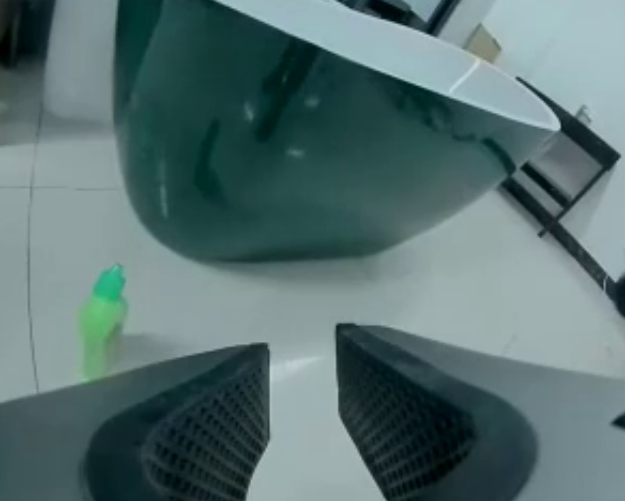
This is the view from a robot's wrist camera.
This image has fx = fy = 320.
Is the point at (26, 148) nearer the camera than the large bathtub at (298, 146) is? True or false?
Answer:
false
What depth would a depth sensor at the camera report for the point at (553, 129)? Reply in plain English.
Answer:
I'd estimate 704 millimeters.
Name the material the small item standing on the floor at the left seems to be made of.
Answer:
plastic
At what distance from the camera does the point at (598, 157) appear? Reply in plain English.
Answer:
1763 millimeters from the camera.
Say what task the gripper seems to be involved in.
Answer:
possibly picking up the green bottle
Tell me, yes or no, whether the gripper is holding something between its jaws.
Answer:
No, the jaws are empty.
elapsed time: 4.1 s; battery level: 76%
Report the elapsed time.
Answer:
The elapsed time is 4.1 s.
